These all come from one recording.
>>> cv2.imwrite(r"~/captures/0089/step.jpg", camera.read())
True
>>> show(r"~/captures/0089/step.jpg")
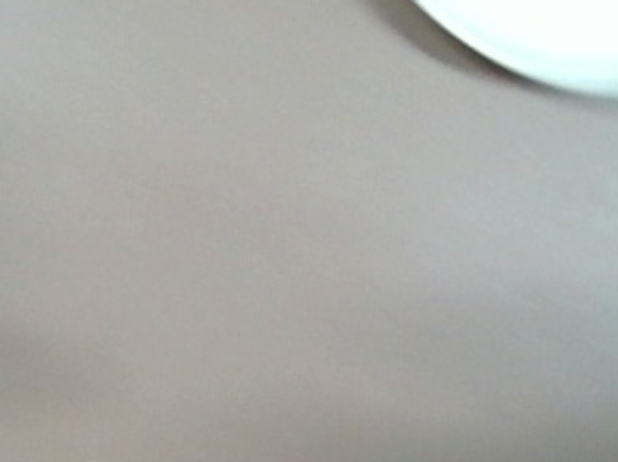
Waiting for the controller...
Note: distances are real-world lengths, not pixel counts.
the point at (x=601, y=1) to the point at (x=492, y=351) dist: 13 centimetres.
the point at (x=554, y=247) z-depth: 34 centimetres.
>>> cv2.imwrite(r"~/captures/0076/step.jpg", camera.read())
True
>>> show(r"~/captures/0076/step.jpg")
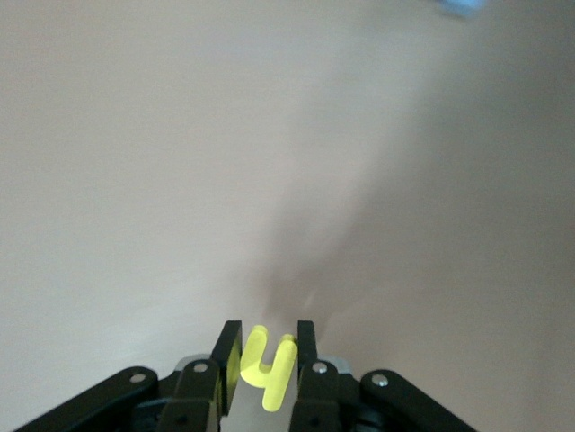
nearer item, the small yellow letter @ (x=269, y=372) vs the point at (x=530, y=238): The small yellow letter @ (x=269, y=372).
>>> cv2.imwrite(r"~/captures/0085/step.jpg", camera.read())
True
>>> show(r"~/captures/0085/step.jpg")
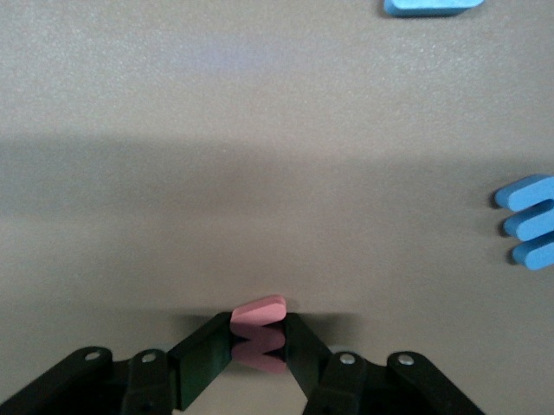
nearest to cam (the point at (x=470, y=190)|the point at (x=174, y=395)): The point at (x=174, y=395).
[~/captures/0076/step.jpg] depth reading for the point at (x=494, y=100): 18 centimetres.
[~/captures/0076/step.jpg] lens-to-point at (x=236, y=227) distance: 19 centimetres.
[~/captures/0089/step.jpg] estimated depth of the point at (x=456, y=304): 34 centimetres.
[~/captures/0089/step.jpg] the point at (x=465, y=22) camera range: 32 centimetres.
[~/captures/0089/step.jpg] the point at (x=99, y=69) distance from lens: 32 centimetres.
